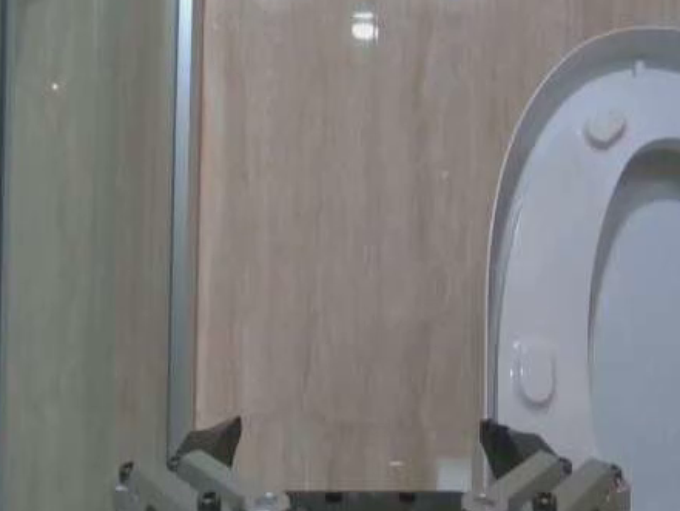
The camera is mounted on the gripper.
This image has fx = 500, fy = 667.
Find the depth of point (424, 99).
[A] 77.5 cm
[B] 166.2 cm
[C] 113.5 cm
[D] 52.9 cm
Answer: A
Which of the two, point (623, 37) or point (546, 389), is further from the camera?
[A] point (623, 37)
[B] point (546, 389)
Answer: A
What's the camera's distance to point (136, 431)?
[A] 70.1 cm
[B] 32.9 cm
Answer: A
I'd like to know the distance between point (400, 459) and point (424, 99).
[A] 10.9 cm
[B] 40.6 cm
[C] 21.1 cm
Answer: B
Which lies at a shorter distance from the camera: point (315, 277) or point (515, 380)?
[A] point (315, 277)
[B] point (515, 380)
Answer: B
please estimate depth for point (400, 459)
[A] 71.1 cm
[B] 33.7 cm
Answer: A
